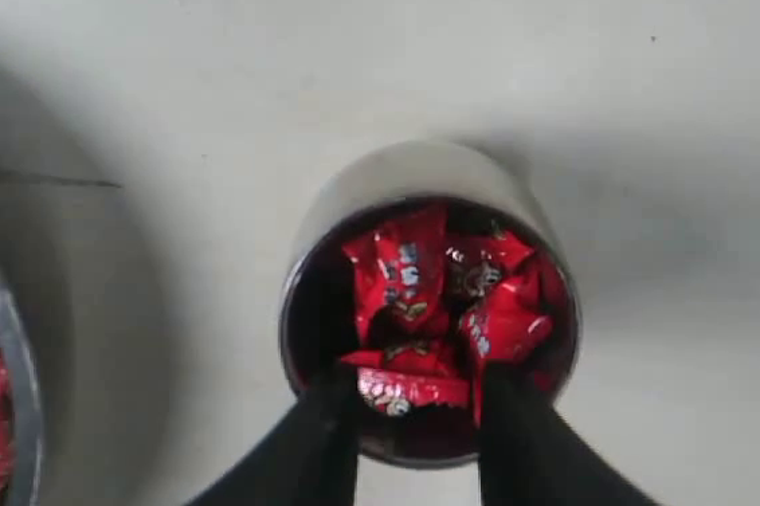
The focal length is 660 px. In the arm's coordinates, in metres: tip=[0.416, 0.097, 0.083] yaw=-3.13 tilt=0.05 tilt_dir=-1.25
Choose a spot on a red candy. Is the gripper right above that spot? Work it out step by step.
Red candy: at (398, 261)
Going straight down, the gripper lands at: (422, 326)
Gap right in the image ≈ -0.006 m
Gap up in the image ≈ 0.016 m
Image right, in the arm's axes = (cos(yaw), sin(yaw)) = (cos(-3.13), sin(-3.13)) = (-1.000, -0.012)
Image up, in the arm's axes = (-sin(yaw), cos(yaw)) = (0.012, -1.000)
Move = gap right × image right + gap up × image up = -0.006 × (-1.000, -0.012) + 0.016 × (0.012, -1.000) = (0.006, -0.016) m
New position = tip + move = (0.416, 0.097) + (0.006, -0.016) = (0.422, 0.081) m
Distance to move = √(0.006² + (-0.016)²) = 0.017 m
Lined up (within 0.02 m)? 0.017 < 0.02, so yes
